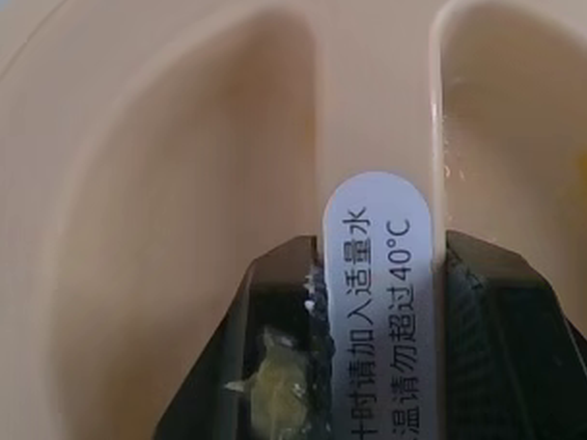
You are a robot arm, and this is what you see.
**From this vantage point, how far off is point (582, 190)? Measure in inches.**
4.4in.

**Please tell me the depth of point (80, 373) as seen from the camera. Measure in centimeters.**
10.0cm.

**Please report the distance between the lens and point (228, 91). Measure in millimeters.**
110mm.

